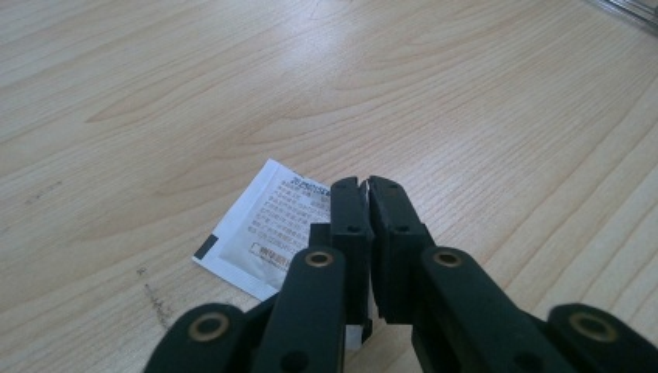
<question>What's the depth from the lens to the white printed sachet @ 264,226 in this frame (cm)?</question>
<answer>12.7 cm</answer>
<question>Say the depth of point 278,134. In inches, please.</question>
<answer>5.9 in</answer>
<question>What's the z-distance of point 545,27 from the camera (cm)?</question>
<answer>19.2 cm</answer>
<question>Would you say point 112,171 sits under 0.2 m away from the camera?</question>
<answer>yes</answer>
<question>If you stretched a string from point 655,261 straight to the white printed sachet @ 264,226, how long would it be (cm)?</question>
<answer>14.7 cm</answer>
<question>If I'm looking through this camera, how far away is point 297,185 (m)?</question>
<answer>0.133 m</answer>
